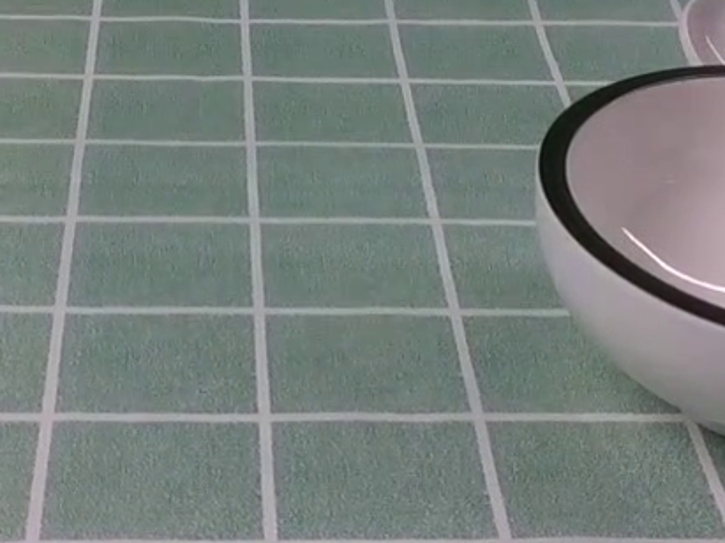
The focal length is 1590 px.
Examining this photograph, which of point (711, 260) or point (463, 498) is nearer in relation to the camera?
point (463, 498)

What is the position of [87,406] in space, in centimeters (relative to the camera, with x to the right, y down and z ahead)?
(-6.1, 3.0, 35.2)

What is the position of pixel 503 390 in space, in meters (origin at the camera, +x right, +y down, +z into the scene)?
(0.032, 0.027, 0.366)

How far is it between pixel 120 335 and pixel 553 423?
0.337 feet

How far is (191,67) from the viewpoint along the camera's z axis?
18.97 inches

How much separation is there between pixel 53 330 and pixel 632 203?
0.138 meters

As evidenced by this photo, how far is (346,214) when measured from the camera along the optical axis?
42.2cm

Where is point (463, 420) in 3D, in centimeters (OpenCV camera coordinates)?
(2.2, 3.3, 35.7)

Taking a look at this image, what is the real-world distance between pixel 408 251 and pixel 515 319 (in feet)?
0.123

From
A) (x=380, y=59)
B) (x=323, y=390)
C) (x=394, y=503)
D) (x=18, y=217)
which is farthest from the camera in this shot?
(x=380, y=59)

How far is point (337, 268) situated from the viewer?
1.320 ft

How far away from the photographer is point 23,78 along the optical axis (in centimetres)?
47.2

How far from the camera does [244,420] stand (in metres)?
0.352

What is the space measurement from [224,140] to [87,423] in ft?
0.415

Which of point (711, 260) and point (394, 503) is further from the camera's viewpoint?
point (711, 260)

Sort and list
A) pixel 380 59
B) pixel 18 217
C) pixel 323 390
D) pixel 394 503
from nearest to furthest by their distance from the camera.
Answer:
1. pixel 394 503
2. pixel 323 390
3. pixel 18 217
4. pixel 380 59

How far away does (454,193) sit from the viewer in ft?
1.422

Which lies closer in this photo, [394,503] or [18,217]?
[394,503]

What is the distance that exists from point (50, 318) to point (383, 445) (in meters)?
0.088

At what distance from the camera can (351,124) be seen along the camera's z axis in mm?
460

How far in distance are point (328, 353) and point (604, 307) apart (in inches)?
3.12

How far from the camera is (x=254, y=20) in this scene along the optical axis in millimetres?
510

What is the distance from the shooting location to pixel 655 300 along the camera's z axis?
0.307 metres
